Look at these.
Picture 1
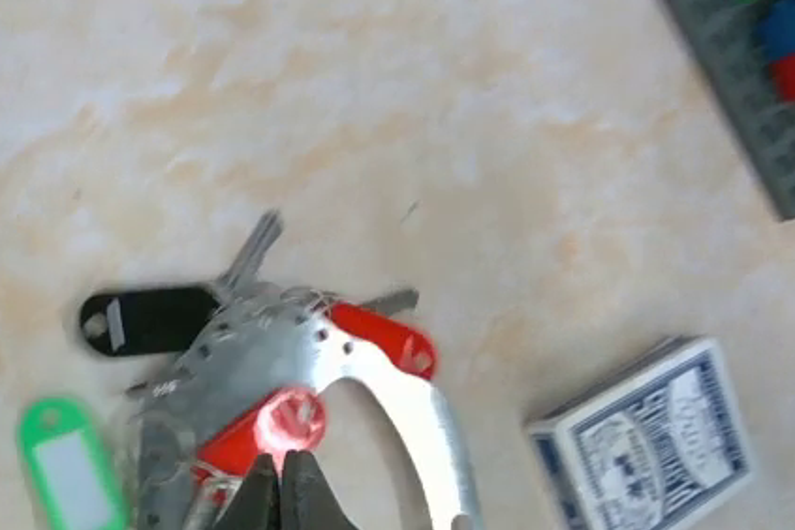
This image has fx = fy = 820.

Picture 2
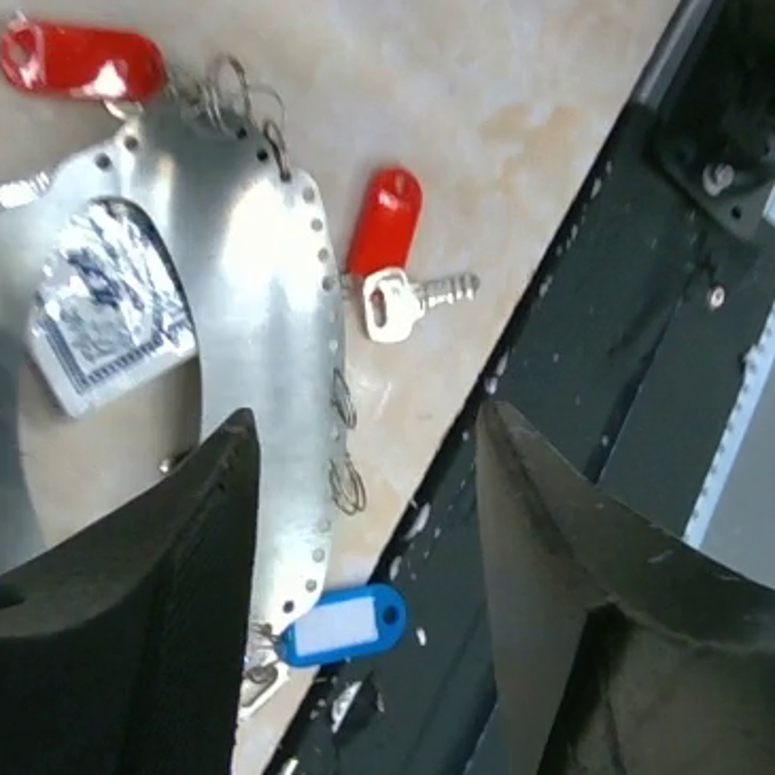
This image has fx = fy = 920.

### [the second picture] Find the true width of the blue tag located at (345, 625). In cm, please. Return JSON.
{"answer_cm": 2.2}

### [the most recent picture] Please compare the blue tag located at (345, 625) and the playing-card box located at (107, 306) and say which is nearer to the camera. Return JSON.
{"answer": "playing-card box"}

